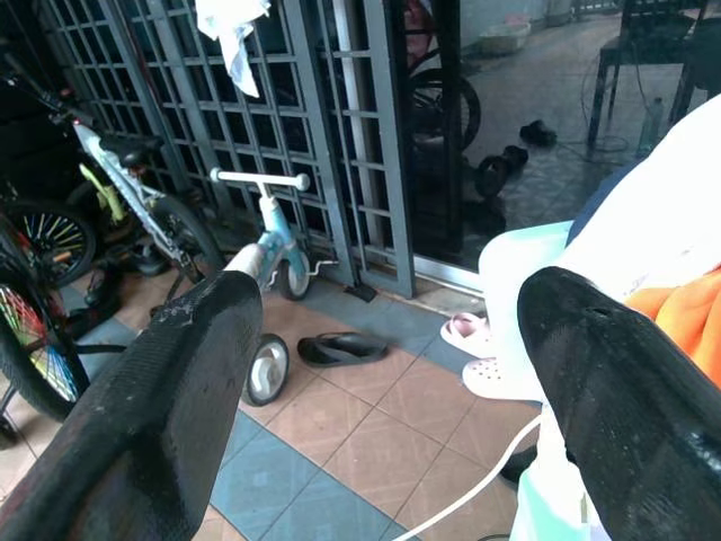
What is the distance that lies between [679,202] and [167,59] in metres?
1.523

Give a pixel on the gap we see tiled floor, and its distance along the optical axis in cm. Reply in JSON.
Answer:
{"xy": [372, 416], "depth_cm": 105.8}

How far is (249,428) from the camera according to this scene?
3.513 ft

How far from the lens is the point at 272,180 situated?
116.6 cm

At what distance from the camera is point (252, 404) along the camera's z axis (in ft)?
3.550

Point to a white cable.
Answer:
[478,488]

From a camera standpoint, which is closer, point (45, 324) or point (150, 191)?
point (45, 324)

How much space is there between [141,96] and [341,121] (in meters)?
0.814

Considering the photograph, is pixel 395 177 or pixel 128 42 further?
pixel 128 42

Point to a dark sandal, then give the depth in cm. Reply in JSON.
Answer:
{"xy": [344, 346], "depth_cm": 120.7}

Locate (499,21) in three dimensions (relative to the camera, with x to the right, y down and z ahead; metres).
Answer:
(0.279, -0.523, 0.950)

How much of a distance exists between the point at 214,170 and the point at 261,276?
321 mm

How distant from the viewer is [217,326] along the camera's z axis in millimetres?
76

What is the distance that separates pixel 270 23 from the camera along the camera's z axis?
1103 mm

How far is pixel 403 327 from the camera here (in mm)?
1268

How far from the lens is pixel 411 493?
2.984 feet

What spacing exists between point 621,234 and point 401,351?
938 mm

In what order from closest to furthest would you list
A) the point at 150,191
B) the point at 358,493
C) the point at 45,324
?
the point at 358,493 < the point at 45,324 < the point at 150,191

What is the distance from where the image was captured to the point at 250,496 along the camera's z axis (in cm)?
94.3

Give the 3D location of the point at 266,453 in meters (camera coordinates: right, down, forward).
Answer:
(-0.220, 0.400, 1.016)
